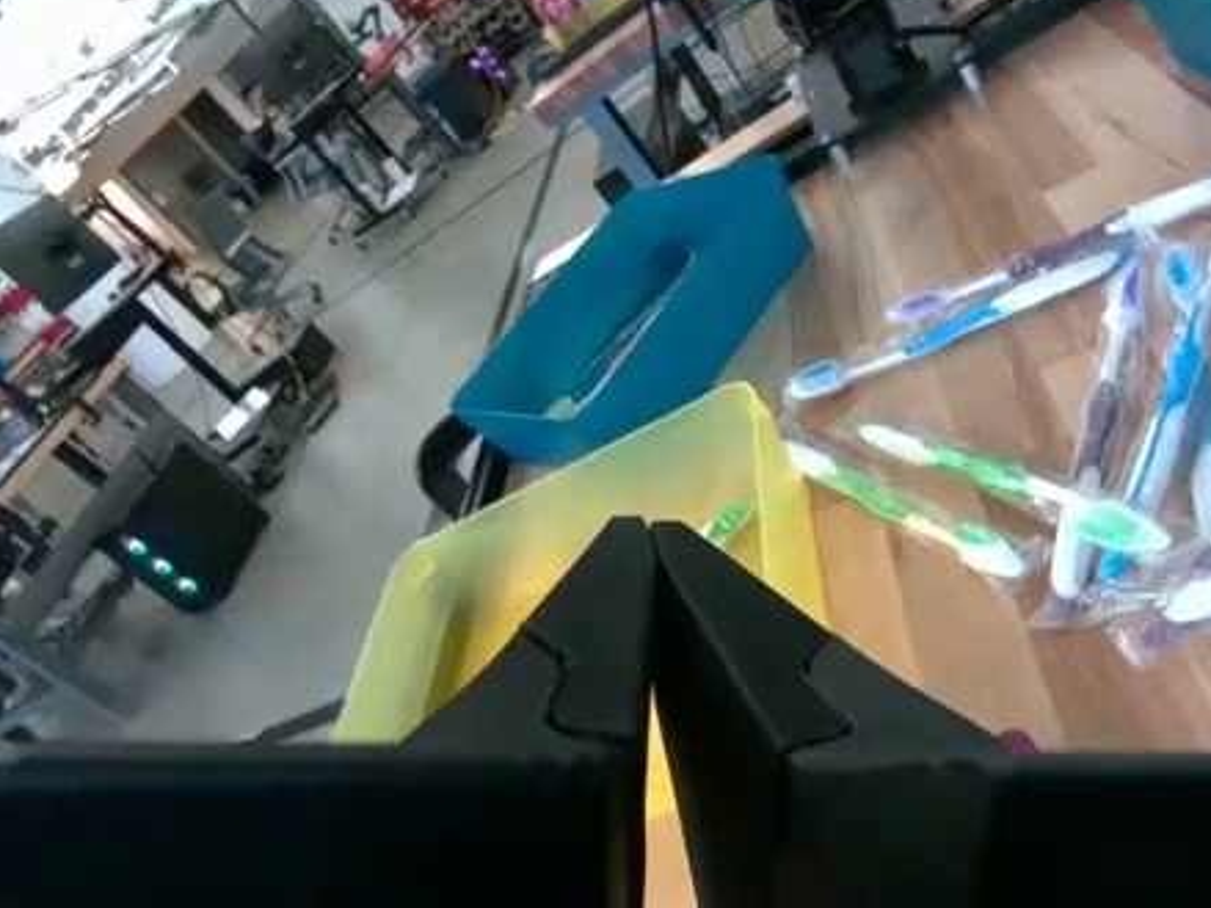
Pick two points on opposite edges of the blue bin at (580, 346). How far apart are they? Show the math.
Actual size ≈ 28.9 cm
Edge pixels: (522, 460), (776, 161)
Apparent size = √((776 - 522)² + (460 - 161)²) = 392 px
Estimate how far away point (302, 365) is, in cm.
497.0
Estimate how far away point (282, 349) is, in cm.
502.9
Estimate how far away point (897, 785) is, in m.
0.046
